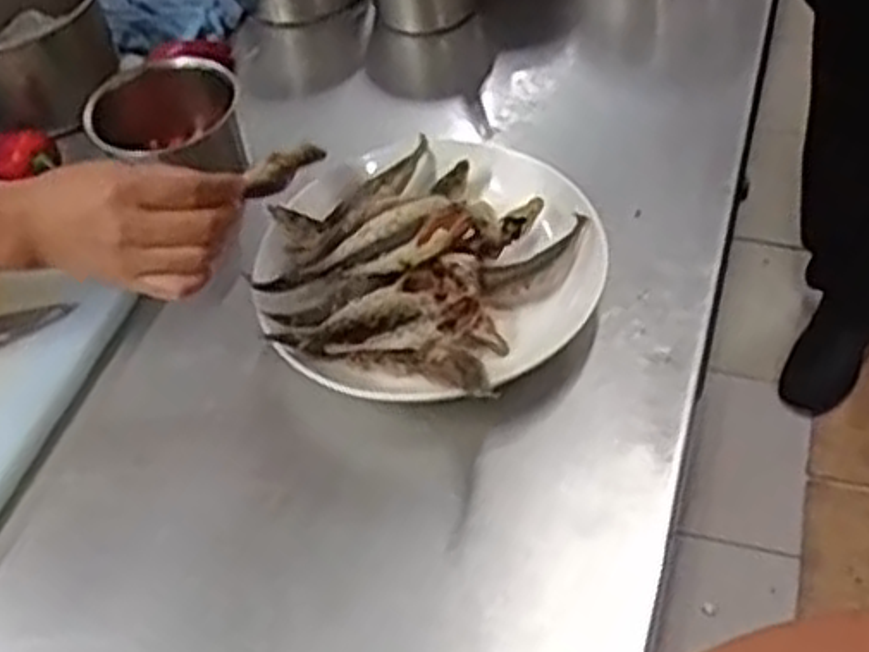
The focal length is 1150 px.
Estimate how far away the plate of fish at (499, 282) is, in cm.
85.5
